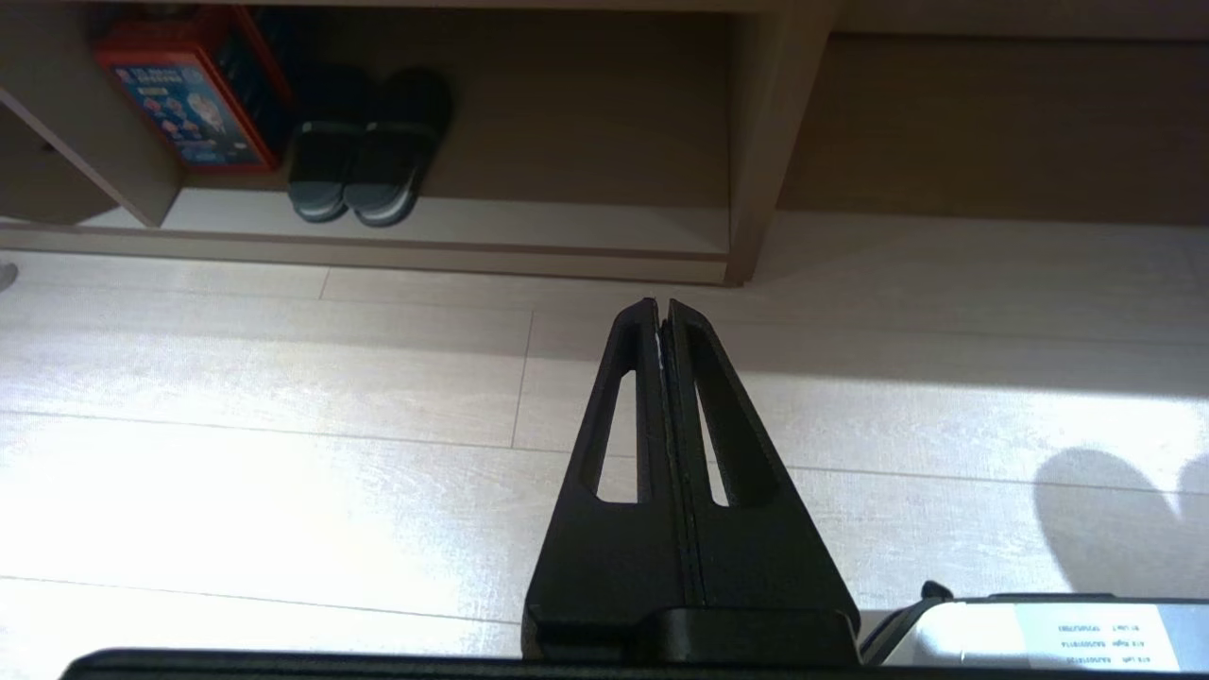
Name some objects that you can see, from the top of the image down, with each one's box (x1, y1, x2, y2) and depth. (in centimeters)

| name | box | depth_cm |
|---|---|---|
| wooden cabinet | [0, 0, 1209, 284] | 86.1 |
| red box | [93, 7, 292, 172] | 75.3 |
| black slide sandal | [288, 65, 373, 223] | 87.6 |
| black slide sandal | [344, 68, 453, 228] | 87.1 |

